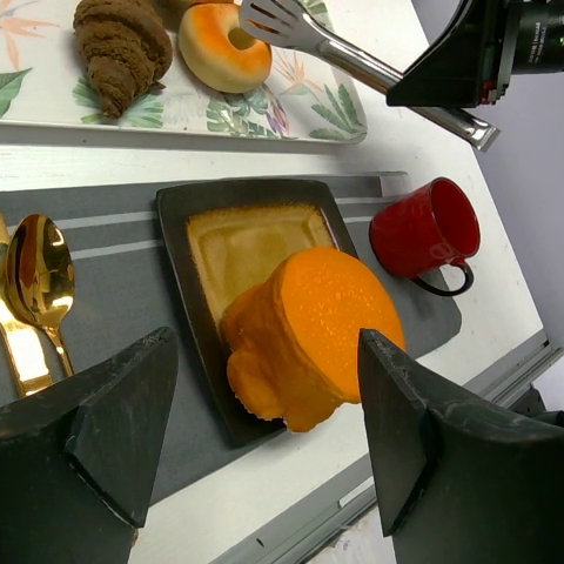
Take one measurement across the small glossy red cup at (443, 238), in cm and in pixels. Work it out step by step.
True size ≈ 11.0 cm
Opposite edges: (387, 271), (476, 220)
Apparent size = √((476 - 387)² + (271 - 220)²) = 103 px
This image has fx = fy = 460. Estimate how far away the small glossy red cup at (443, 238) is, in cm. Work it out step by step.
Distance from the camera = focal length × true size / apparent size = 460 × 11.0 / 103 = 49.1 cm
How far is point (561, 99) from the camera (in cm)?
71.7
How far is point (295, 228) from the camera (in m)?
0.433
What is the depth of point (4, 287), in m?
0.268
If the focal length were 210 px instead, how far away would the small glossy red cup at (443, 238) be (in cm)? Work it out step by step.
Distance from the camera = focal length × true size / apparent size = 210 × 11.0 / 103 = 22.4 cm
